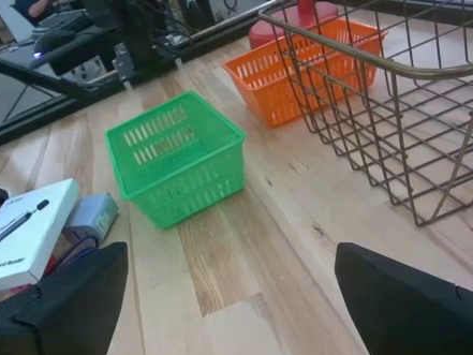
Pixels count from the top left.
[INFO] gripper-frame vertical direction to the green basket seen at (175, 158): Down.
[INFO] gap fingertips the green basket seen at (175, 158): 31 cm.
